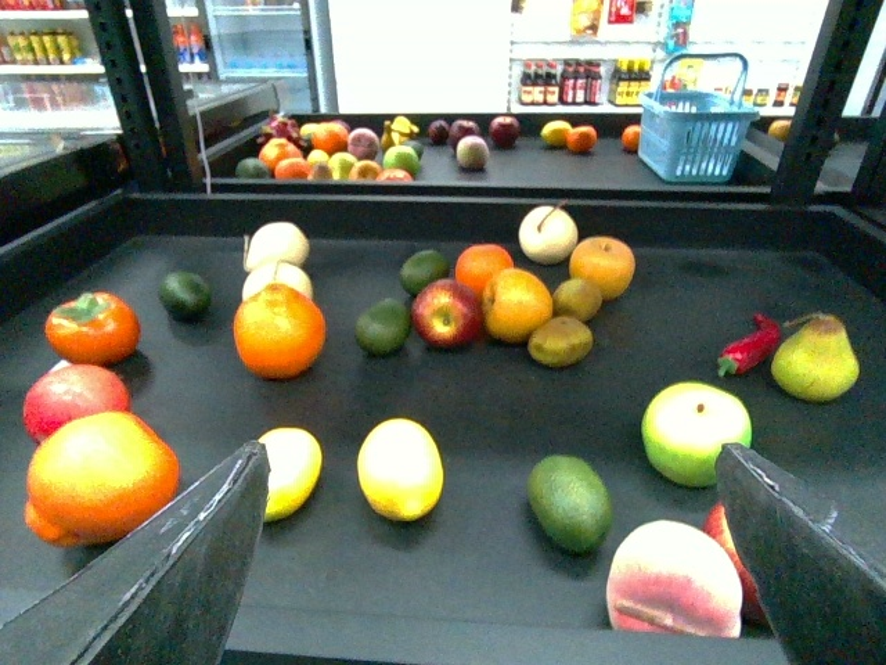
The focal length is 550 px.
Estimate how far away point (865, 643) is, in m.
0.070
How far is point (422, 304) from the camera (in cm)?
67.0
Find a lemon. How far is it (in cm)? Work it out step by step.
Pixel: (400, 468)
Edge pixels: (400, 419), (400, 521)
Span in pixels = 521 − 419 = 102 px
Real span ≈ 8.4 cm
Distance = focal length × real span ÷ span in pixels = 550 × 8.4 ÷ 102 = 45.3 cm
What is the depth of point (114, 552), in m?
0.070
